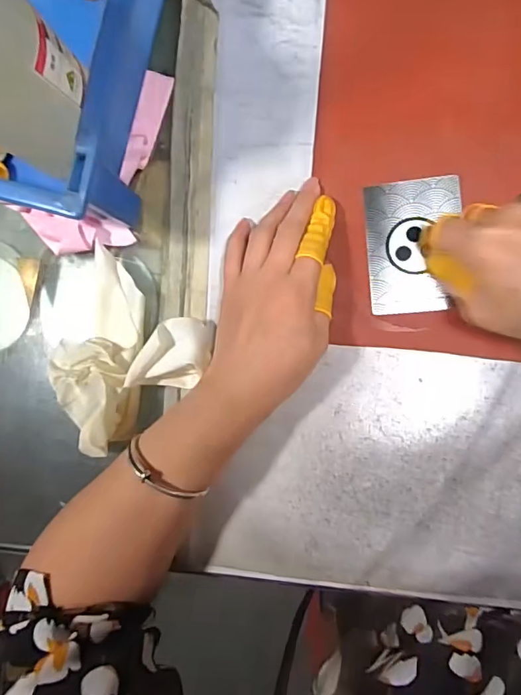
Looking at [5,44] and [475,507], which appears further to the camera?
[475,507]

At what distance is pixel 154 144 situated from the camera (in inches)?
14.45

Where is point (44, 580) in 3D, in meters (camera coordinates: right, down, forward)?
(-0.132, 0.142, 0.297)

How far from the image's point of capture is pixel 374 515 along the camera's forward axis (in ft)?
1.080

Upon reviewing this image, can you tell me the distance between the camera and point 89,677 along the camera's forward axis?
247 mm

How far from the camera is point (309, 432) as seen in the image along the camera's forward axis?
338mm

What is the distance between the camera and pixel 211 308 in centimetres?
35.6

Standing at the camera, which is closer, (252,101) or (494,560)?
(494,560)

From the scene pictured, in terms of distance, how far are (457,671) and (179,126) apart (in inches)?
14.63

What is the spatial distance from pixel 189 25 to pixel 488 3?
210 millimetres

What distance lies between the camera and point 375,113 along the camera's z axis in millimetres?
339

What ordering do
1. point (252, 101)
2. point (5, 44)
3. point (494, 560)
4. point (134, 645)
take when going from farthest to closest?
1. point (252, 101)
2. point (494, 560)
3. point (134, 645)
4. point (5, 44)

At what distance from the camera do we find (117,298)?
36.5 centimetres

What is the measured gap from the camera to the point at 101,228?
1.206ft

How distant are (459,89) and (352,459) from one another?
0.262 metres

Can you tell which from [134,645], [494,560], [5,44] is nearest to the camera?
[5,44]

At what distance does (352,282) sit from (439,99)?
0.140 meters

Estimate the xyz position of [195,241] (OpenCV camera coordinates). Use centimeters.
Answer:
(-4.7, -7.7, 35.6)

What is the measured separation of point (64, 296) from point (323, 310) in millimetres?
215

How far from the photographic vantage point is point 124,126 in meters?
0.328

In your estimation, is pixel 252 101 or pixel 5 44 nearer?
pixel 5 44

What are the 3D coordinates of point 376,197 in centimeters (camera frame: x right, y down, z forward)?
(7.8, -10.1, 32.9)

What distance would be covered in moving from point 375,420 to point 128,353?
180 millimetres
